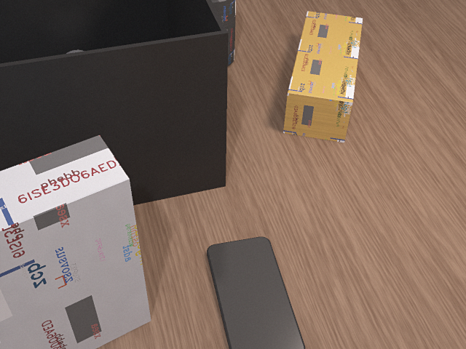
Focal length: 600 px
Prompt: Order the spot at pixel (111, 348) and the box at (324, 77) by distance to the camera: which is closest?
Response: The spot at pixel (111, 348) is closer to the camera.

Prompt: depth of the spot at pixel (65, 25)
(in mm)
Response: I'd say 850 millimeters.

Prompt: From where this photo was taken, how far away is the spot at pixel (97, 120)? (in mm)
Response: It's about 610 millimeters away.

Prompt: hey which is further back, the spot at pixel (236, 102) or the spot at pixel (24, 155)
Response: Probably the spot at pixel (236, 102).

Prompt: Report the point-to-point distance between the box at (324, 77) and the spot at pixel (24, 56). (in mm)
Response: Approximately 430 millimeters.

